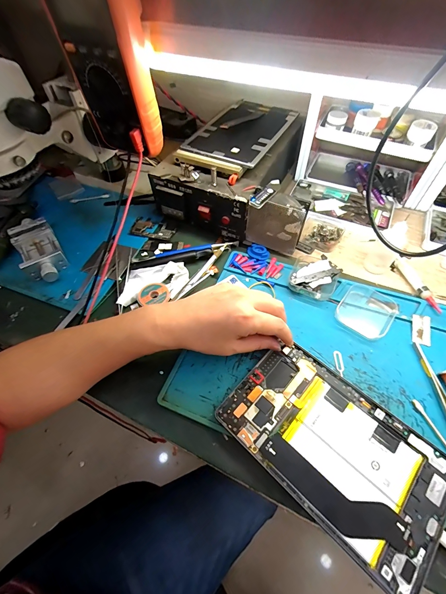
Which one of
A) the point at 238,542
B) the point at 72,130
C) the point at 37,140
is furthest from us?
the point at 238,542

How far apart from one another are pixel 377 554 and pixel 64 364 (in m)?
0.328

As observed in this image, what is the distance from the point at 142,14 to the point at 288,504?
1.563 feet

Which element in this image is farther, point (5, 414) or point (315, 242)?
point (315, 242)

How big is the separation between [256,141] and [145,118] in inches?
7.14

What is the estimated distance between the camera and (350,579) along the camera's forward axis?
0.763 meters

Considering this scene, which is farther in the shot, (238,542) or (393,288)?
(238,542)

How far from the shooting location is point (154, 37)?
0.271 metres

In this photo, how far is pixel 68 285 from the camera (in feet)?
1.286

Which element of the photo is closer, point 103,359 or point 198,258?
point 103,359

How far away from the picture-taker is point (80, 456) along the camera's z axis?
92.3 centimetres

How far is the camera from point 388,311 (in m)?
0.355

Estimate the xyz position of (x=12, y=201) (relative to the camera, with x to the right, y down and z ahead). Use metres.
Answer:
(-0.392, -0.179, 0.501)

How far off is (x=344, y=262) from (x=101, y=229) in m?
0.396

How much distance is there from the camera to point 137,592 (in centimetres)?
36.1

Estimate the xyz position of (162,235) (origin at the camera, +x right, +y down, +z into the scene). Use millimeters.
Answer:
(-102, -104, 454)

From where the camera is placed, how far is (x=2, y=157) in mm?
327

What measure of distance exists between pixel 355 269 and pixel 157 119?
0.336 m

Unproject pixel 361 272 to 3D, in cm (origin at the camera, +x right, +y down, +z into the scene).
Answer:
(20.8, -3.6, 40.3)

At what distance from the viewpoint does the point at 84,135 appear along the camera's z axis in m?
0.387

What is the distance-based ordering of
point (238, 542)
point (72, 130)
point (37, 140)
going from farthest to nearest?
point (238, 542), point (72, 130), point (37, 140)

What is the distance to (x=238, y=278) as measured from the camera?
399 millimetres

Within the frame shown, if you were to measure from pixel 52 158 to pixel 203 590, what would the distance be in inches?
31.83
